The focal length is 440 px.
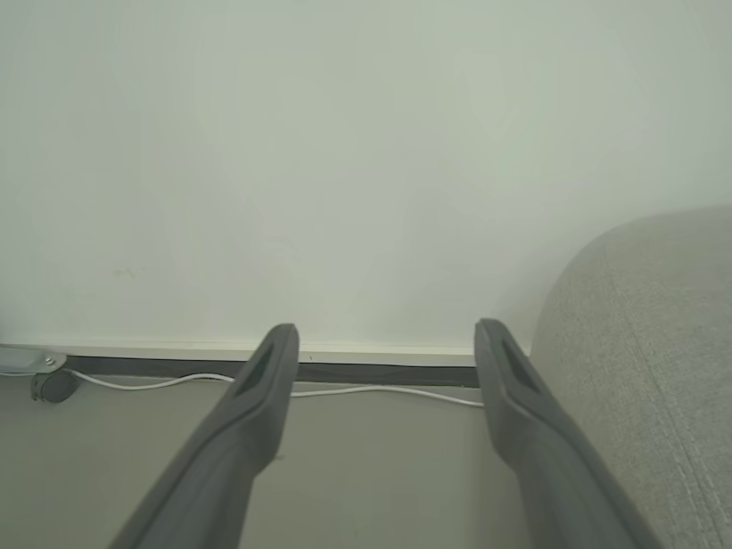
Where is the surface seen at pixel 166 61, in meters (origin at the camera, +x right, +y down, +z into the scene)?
(-0.207, -0.220, 0.466)

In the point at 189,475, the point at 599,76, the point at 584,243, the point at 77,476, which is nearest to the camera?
the point at 189,475

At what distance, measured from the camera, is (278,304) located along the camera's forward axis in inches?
24.99

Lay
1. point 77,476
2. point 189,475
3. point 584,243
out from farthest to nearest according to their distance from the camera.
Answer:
point 77,476 → point 584,243 → point 189,475

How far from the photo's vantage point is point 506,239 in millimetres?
507

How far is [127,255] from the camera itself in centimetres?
63.4

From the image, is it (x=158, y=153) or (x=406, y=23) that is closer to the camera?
(x=406, y=23)

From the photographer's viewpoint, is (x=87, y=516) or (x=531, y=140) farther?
(x=87, y=516)

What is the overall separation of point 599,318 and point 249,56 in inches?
15.75

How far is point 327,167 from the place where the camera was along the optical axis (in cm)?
49.9

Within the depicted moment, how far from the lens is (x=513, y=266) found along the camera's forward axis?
0.527 metres

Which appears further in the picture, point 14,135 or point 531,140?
point 14,135

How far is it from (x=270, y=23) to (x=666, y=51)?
35.7 centimetres

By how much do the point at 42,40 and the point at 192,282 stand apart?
1.059 ft

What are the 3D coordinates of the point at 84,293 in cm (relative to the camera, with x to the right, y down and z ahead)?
(-44.7, 3.0, 70.1)

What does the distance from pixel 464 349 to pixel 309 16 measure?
0.441 m

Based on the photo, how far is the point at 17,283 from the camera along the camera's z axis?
2.357 feet

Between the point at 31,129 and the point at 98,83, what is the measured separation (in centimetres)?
12.9

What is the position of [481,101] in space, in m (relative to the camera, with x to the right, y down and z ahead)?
(0.111, -0.168, 0.429)

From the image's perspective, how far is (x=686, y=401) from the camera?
0.182 m

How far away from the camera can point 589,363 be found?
0.824 ft

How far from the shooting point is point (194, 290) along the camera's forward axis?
64.9cm

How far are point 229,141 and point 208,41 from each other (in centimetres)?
10.0
